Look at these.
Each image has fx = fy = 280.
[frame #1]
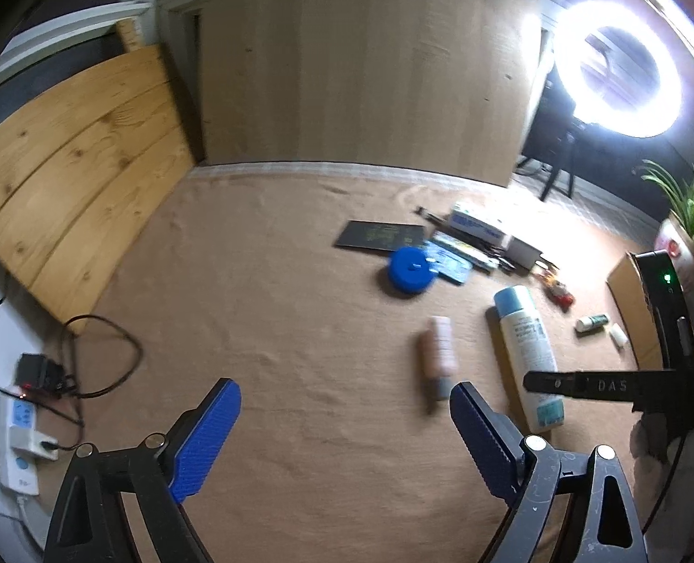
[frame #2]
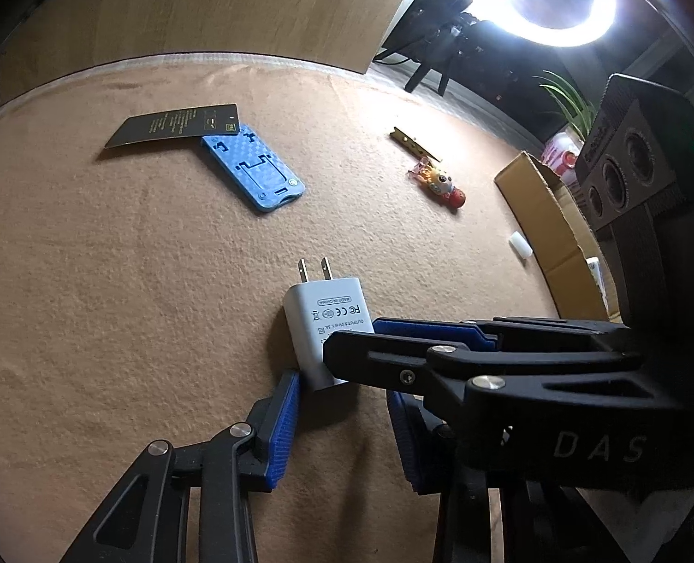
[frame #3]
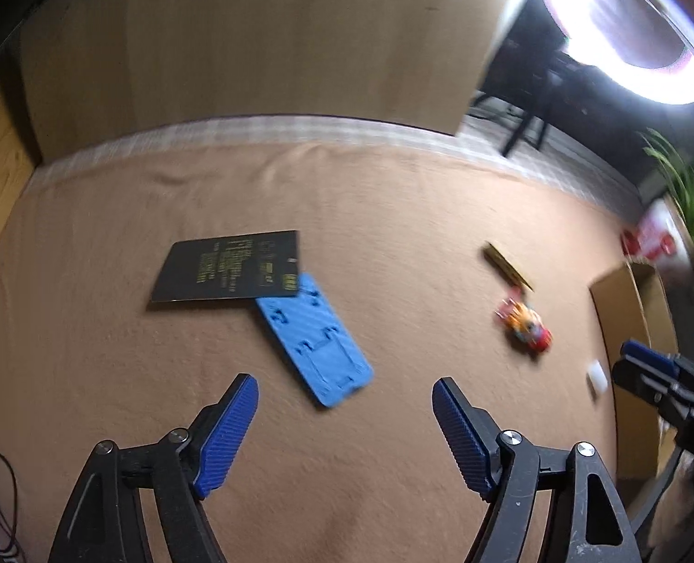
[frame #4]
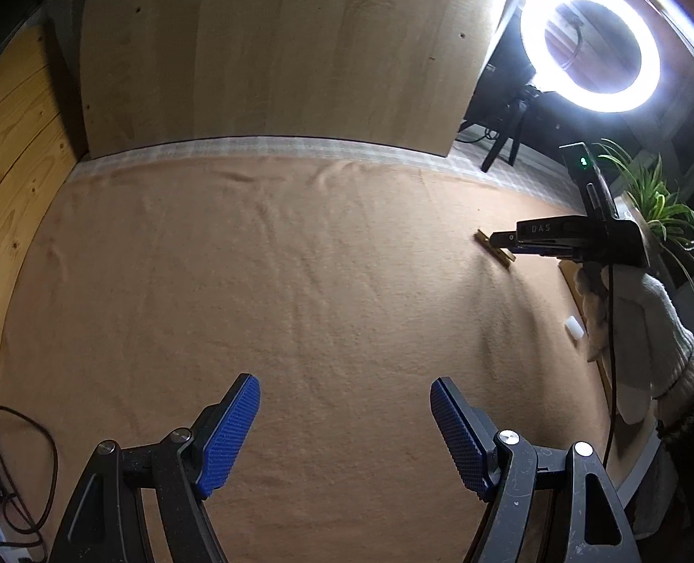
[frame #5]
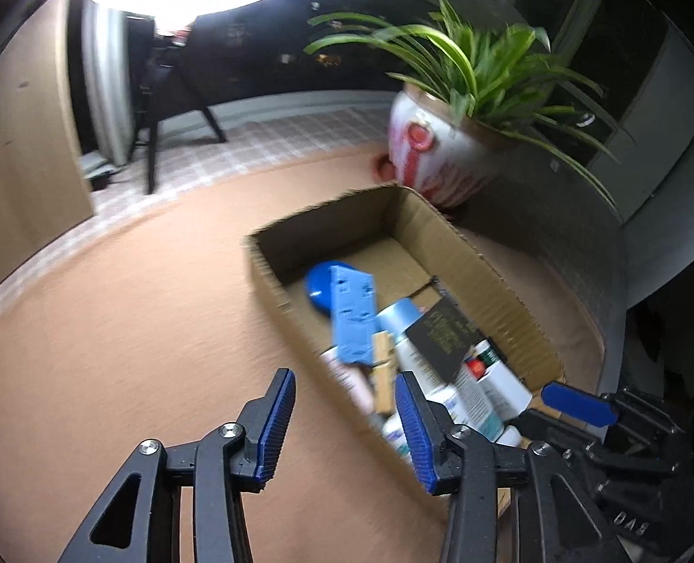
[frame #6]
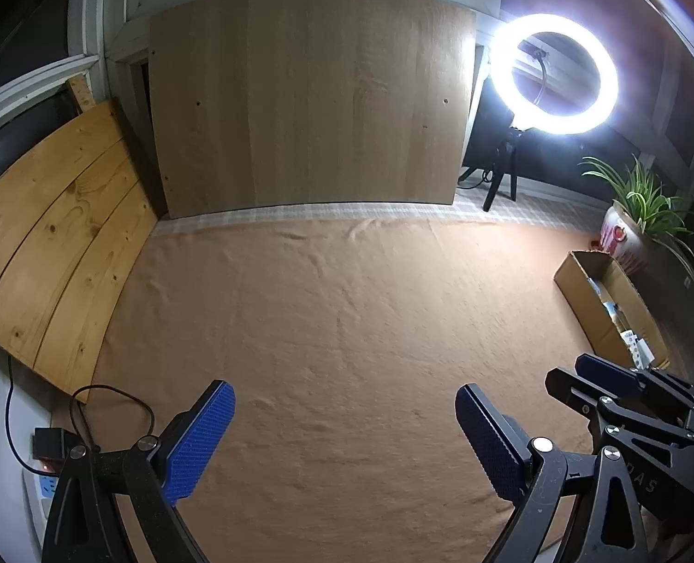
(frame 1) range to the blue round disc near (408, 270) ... 28 cm.
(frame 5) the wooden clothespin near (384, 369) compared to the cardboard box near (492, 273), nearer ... The wooden clothespin.
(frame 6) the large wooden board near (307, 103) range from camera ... 39 cm.
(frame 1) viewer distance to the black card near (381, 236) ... 32 cm.
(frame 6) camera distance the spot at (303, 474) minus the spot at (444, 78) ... -17 cm.
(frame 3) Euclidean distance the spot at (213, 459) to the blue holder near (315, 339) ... 10 cm.
